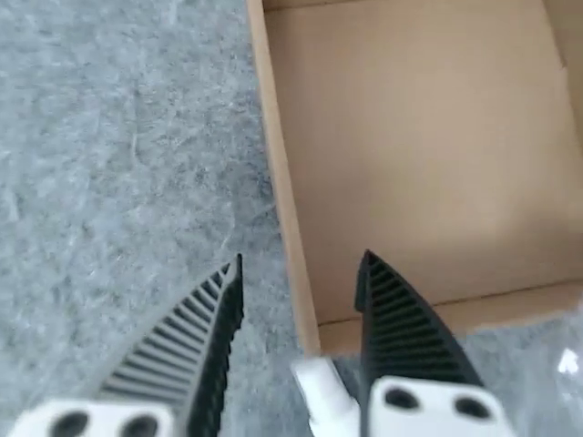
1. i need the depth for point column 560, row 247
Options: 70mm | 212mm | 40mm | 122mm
212mm
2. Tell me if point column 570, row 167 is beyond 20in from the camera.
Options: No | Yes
No
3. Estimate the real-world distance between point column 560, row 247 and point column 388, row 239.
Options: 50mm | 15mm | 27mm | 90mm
90mm
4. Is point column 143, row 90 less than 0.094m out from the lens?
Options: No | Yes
No
